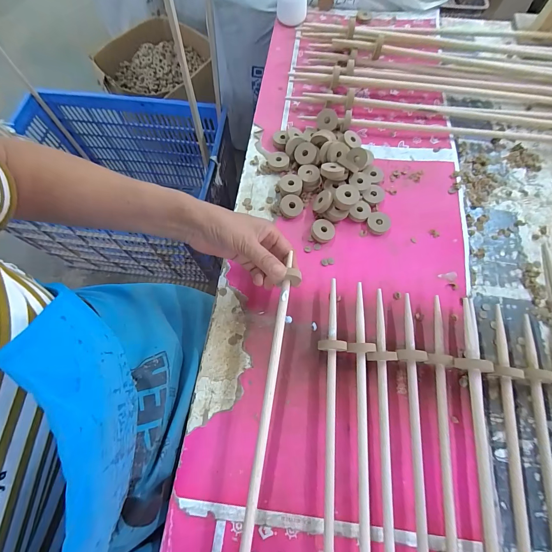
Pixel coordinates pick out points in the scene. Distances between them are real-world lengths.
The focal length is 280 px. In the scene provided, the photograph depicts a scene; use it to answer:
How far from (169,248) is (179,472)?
65.1cm

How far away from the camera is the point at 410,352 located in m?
0.339

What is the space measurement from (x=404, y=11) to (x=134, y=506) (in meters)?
0.948

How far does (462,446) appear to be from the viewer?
335mm

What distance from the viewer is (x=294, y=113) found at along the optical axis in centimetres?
51.8

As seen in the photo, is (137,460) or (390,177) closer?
(137,460)

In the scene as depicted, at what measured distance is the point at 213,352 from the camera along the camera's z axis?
368 millimetres

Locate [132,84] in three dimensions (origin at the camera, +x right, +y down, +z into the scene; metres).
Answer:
(-0.567, -0.758, 1.123)

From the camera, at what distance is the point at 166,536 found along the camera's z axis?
29.9 centimetres

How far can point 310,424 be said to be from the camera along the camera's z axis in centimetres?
34.0

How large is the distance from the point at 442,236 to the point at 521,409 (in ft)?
0.791

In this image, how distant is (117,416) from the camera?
0.655ft

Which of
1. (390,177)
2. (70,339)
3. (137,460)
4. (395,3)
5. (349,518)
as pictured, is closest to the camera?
(70,339)

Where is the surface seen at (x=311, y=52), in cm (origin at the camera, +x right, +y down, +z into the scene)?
(7.0, -44.4, 56.3)

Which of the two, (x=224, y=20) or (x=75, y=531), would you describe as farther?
(x=224, y=20)

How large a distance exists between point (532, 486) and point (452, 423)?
0.099 m

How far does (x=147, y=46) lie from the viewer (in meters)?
1.117

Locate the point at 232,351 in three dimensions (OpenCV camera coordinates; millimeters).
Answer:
(-56, 99, 369)

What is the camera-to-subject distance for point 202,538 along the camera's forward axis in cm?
29.9

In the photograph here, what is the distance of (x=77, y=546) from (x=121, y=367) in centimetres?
13.4

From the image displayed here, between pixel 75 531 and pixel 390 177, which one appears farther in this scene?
pixel 390 177

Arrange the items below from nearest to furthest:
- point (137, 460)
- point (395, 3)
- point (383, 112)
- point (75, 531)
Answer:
point (75, 531) → point (137, 460) → point (383, 112) → point (395, 3)

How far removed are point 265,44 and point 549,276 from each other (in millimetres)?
779
